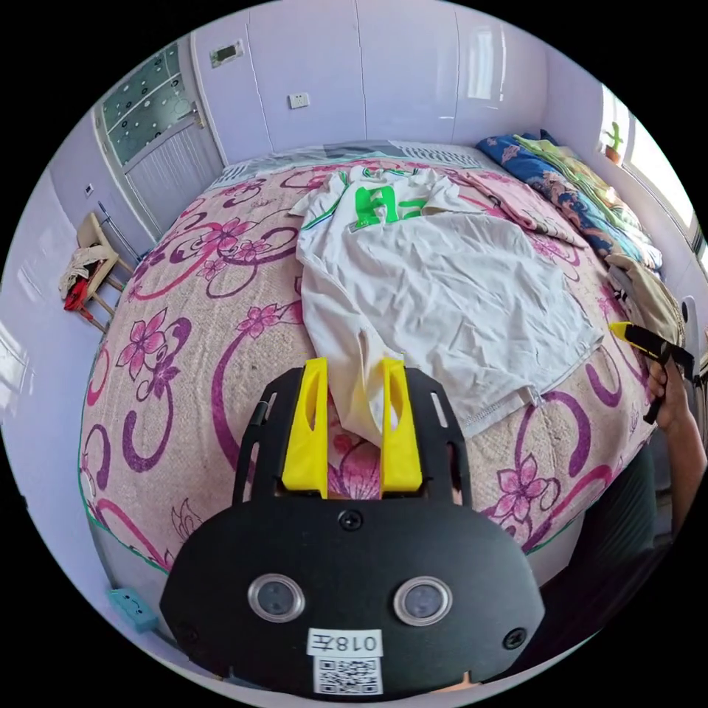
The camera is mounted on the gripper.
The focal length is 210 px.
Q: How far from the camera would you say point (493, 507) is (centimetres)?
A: 16.4 centimetres
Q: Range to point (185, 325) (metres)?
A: 0.282 metres
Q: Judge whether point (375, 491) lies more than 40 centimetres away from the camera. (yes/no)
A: No
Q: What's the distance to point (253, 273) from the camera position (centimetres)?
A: 33.1 centimetres
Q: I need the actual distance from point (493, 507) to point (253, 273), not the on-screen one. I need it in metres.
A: 0.493 metres
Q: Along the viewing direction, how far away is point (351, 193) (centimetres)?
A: 41.1 centimetres
